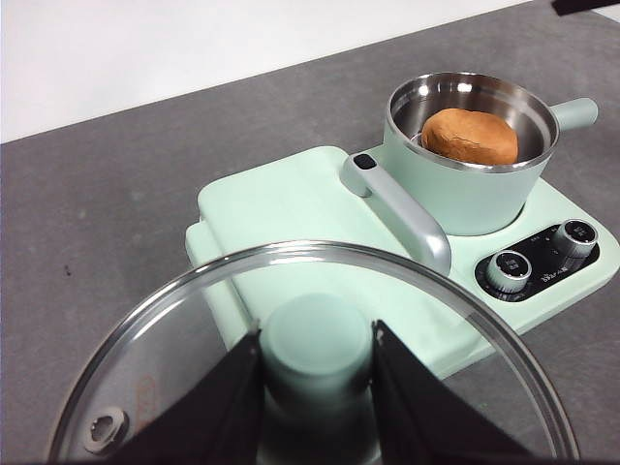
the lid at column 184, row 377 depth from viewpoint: 0.168 meters
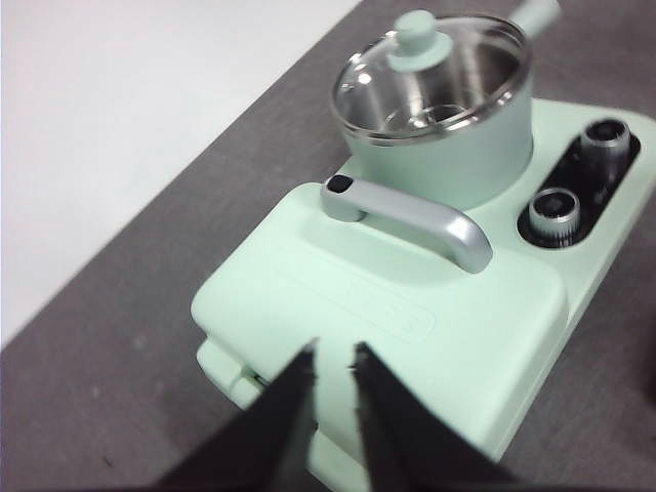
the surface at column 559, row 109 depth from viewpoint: 0.422 meters
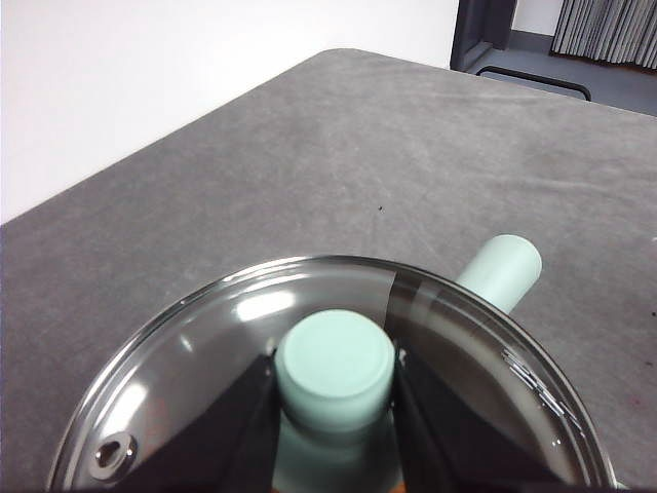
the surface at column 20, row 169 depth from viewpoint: 0.438 meters
